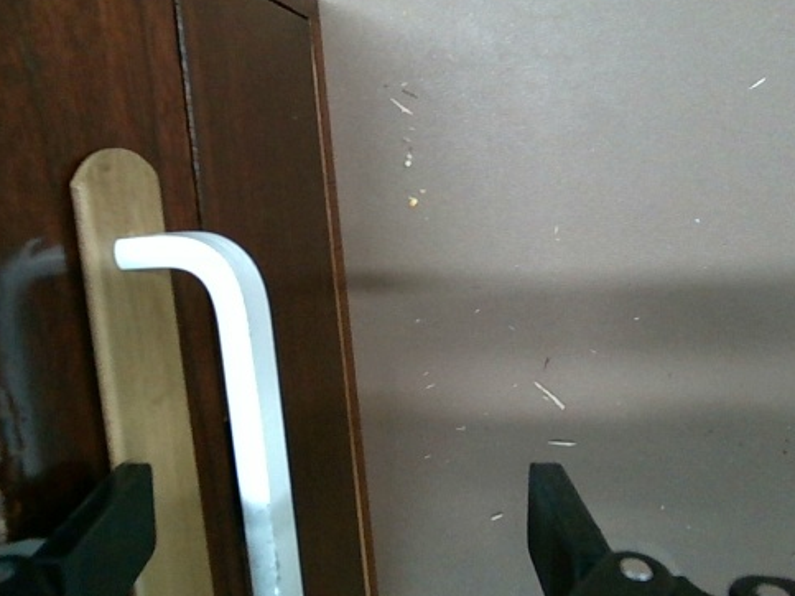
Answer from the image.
in gripper-cam coordinates, is the white U-shaped bar handle near (246, 386) an up move or a down move?
A) up B) down
A) up
in gripper-cam coordinates, is the sliding drawer near (33, 175) an up move or a down move?
A) up B) down
A) up
in gripper-cam coordinates, is the pale light-wood strip near (144, 386) an up move or a down move?
A) down B) up
B) up
Relative to the hand, does the sliding drawer near (33, 175) fall on the left or right?
A) right B) left
B) left
Left or right: where is the white U-shaped bar handle near (246, 386) relative to the jaws?
A) right B) left
B) left
